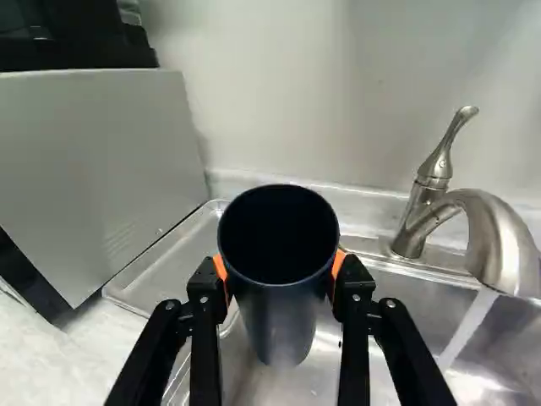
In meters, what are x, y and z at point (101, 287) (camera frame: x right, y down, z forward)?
(-0.288, 0.123, 0.327)

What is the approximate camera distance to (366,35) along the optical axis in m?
0.339

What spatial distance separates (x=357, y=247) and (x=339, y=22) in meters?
0.415

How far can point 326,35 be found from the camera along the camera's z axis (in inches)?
13.95

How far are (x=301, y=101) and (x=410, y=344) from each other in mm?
441

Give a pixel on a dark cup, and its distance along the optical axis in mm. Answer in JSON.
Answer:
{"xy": [283, 314], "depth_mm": 116}

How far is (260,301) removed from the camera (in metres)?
0.110

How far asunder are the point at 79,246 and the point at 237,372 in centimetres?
30.9

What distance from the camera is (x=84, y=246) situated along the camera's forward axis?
0.288 meters

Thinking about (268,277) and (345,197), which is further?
(345,197)

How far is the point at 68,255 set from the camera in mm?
271

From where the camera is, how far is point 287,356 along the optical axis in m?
0.167

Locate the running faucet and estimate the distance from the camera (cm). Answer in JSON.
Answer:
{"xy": [499, 241], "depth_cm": 16.1}

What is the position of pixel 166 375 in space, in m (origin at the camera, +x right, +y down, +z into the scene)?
(-0.058, 0.084, 0.103)

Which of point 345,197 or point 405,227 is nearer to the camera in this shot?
point 405,227

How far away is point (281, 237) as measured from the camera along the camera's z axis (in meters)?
0.180

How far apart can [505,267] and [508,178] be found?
37.1cm

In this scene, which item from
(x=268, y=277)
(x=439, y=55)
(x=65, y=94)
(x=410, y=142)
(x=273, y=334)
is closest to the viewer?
(x=273, y=334)

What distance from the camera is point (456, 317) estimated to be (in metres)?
0.373
